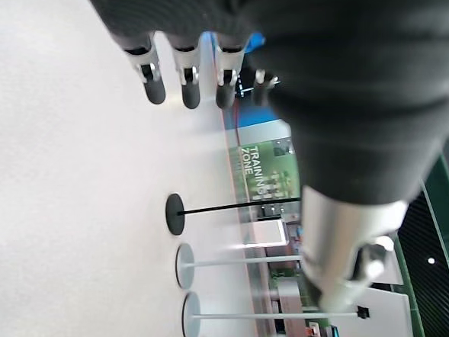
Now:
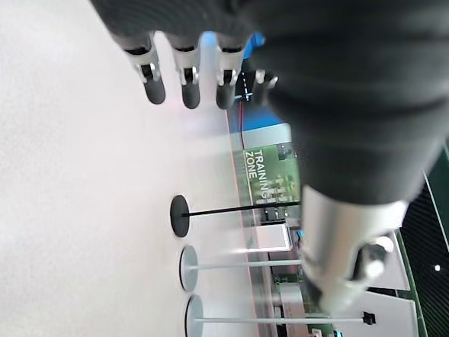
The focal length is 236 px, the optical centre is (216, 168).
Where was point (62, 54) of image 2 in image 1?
[51, 53]
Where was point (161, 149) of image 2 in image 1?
[155, 147]
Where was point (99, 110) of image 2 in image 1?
[90, 110]
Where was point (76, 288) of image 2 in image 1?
[70, 289]
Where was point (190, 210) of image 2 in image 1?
[186, 208]
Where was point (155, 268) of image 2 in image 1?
[150, 267]
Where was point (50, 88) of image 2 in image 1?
[39, 89]
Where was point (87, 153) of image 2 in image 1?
[78, 153]
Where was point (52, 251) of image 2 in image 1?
[44, 252]
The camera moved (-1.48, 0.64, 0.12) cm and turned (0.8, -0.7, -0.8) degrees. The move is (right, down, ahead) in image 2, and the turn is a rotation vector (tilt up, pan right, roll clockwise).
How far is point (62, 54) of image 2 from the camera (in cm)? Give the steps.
Same point in image 1: (51, 53)
Lens distortion: small
Without the rotation = (51, 53) rotated by (-0.8, 0.7, 0.8) degrees = (58, 56)
Parallax in x = 58 - 62 = -4 px, too small to triangulate
Depth ≈ 76.6 cm
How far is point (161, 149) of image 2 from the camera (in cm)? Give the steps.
Same point in image 1: (155, 147)
Lens distortion: small
Without the rotation = (155, 147) rotated by (-0.8, 0.7, 0.8) degrees = (158, 150)
Parallax in x = 158 - 161 = -3 px, too small to triangulate
Depth ≈ 133.9 cm
